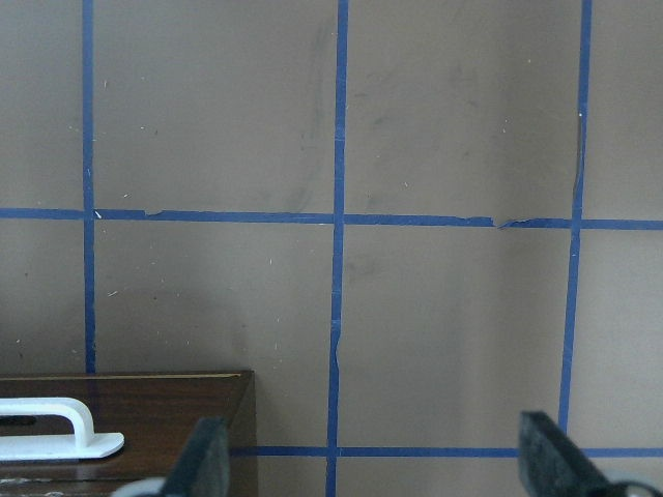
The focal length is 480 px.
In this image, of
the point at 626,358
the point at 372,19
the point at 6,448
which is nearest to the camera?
the point at 6,448

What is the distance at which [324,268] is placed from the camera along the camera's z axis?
0.479 metres

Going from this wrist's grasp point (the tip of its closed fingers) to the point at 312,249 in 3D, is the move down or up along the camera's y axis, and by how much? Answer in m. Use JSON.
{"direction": "up", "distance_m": 0.059}

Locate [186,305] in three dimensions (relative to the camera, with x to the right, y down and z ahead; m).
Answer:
(-0.145, 0.055, 0.479)

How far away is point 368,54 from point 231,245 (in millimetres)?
228

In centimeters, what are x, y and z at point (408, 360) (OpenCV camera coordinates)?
(7.7, 11.2, 48.8)

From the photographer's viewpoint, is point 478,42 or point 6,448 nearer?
point 6,448

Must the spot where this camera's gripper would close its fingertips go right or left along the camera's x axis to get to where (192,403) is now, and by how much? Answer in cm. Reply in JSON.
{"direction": "left", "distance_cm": 13.4}

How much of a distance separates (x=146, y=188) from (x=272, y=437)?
0.917 feet

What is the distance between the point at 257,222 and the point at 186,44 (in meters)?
0.182

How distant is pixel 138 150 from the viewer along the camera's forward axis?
0.465m

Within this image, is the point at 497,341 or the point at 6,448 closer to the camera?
the point at 6,448

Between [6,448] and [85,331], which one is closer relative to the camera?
[6,448]

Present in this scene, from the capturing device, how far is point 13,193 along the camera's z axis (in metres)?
0.466

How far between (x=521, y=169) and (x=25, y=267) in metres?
0.499

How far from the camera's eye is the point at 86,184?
46.7cm

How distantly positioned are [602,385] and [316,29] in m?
0.460

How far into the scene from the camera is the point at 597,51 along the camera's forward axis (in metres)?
0.467

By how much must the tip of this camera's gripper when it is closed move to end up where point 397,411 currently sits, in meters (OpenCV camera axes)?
(0.054, 0.107, 0.332)

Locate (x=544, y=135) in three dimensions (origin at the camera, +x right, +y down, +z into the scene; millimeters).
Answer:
(208, -114, 473)

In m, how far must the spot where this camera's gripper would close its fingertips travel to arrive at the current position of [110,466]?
0.262

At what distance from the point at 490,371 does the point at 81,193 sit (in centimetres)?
44.4

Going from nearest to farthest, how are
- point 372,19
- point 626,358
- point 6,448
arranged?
point 6,448, point 372,19, point 626,358

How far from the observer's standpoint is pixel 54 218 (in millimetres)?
468

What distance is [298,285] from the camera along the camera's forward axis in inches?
18.88

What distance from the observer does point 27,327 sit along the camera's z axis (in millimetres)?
477

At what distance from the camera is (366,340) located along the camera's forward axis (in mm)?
486
